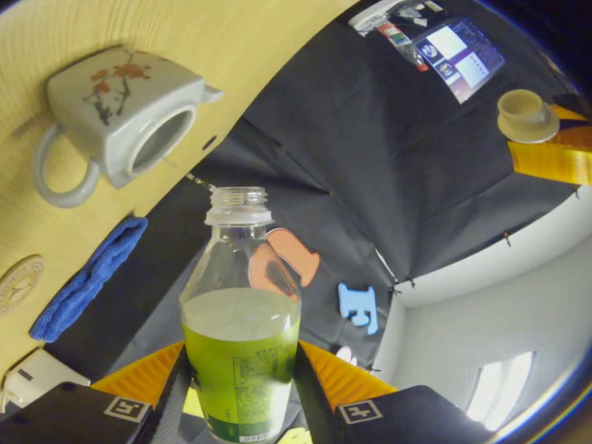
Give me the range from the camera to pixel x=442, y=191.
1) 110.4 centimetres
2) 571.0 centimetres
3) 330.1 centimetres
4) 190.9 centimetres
1) 110.4 centimetres

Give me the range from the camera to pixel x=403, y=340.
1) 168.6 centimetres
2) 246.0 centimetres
2) 246.0 centimetres

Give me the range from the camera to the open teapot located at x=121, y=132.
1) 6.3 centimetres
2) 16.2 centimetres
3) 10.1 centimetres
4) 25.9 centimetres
1) 6.3 centimetres

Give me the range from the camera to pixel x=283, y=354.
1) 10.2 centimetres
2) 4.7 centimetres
1) 10.2 centimetres

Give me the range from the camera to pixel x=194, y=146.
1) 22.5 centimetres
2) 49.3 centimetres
2) 49.3 centimetres

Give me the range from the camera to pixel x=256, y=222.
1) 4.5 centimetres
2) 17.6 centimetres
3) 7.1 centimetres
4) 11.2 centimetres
4) 11.2 centimetres

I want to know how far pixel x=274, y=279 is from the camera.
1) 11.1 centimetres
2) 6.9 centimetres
1) 11.1 centimetres

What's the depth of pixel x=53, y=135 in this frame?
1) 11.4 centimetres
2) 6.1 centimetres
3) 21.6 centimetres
2) 6.1 centimetres

